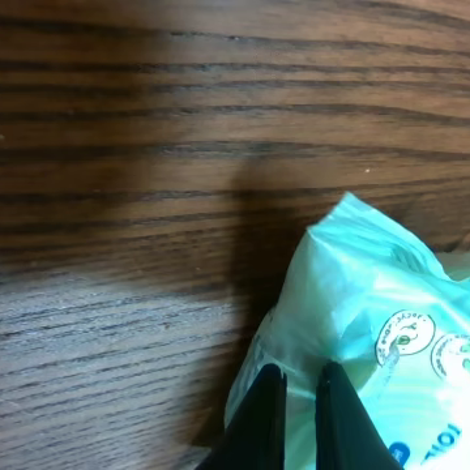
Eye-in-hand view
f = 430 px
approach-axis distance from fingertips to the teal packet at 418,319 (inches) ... 0.2
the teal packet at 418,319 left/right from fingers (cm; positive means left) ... -2.8
